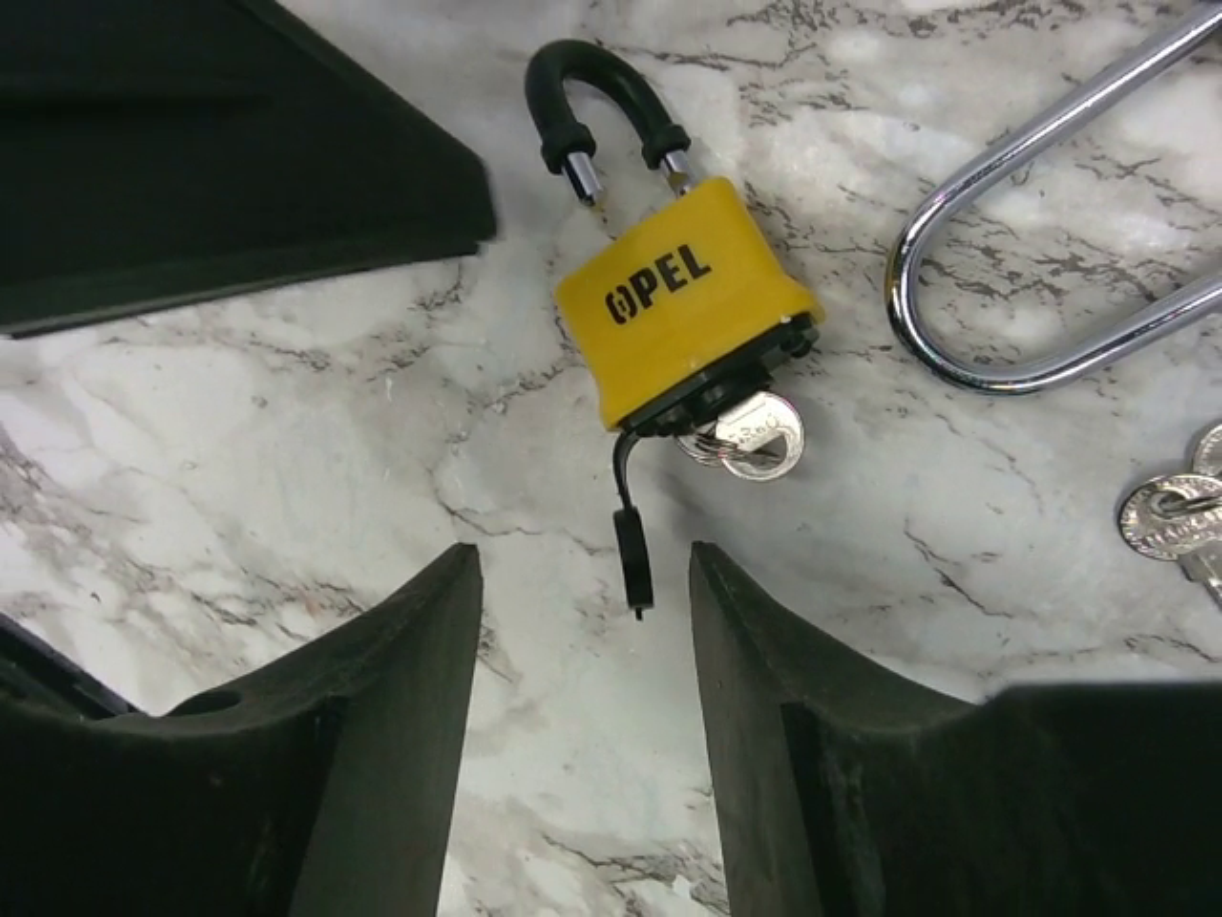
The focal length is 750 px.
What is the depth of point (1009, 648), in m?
0.166
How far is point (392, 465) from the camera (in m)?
0.220
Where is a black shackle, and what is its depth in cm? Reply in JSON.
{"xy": [569, 58], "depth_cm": 16.2}
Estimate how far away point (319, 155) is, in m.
0.102
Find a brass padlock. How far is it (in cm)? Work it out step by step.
Position in the image: (684, 314)
Edge pixels: (572, 335), (795, 281)
Span in pixels = √((795 - 572)² + (335 - 281)²) = 229 px
True span ≈ 4.7 cm
Distance = focal length · true span / span in pixels = 750 · 4.7 / 229 = 15.4 cm
